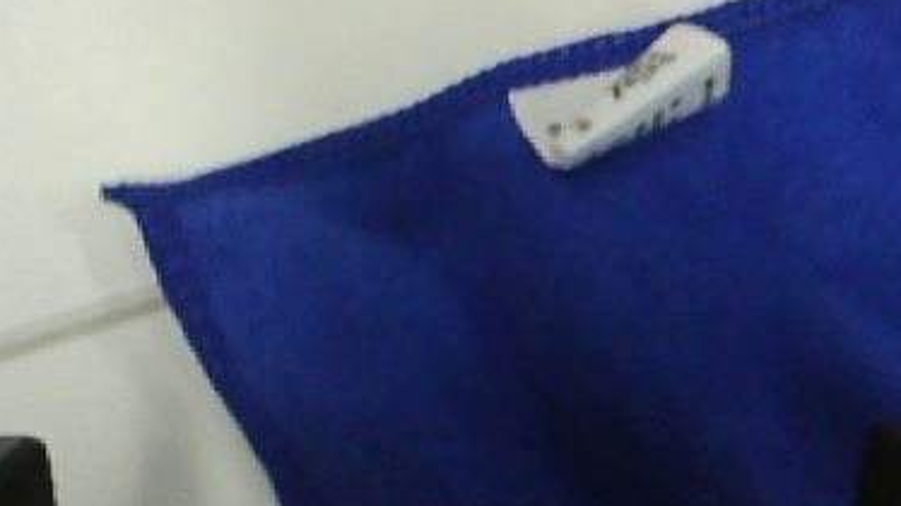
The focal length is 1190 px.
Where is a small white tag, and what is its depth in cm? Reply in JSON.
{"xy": [620, 97], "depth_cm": 17.6}
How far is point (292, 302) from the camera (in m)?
0.173
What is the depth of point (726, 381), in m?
0.165
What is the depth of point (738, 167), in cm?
18.0
